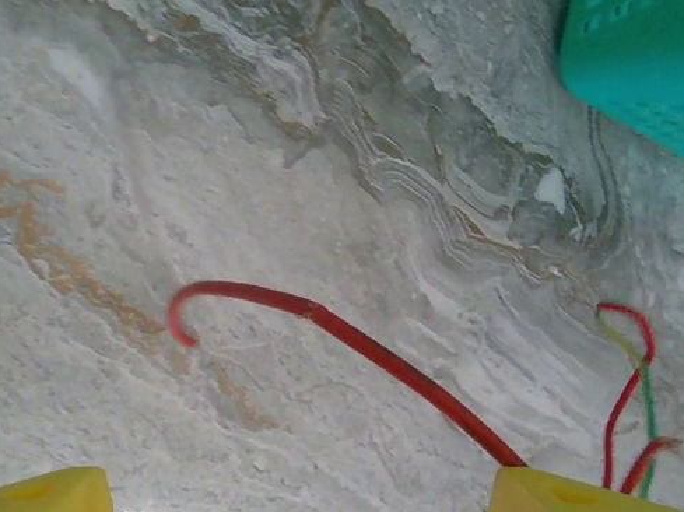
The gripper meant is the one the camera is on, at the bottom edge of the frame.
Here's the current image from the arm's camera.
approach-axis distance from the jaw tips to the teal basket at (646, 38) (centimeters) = 14.9
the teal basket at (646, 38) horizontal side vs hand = right
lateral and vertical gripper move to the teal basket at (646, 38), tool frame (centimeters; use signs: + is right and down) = 12.5, -7.0
